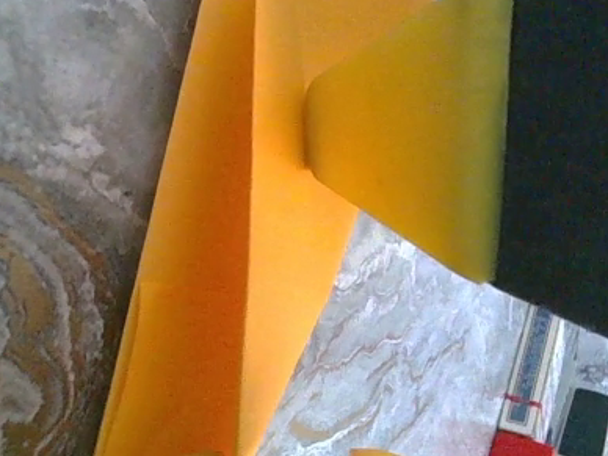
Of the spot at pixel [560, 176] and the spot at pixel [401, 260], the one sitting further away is the spot at pixel [401, 260].
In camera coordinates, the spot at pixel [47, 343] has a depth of 2.9 in.
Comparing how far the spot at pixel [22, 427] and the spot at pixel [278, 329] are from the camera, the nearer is the spot at pixel [22, 427].
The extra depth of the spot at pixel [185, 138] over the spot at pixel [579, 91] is 0.9 in.
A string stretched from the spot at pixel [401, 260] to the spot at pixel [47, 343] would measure 4.7 in.
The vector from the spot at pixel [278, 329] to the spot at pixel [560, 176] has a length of 2.4 in.
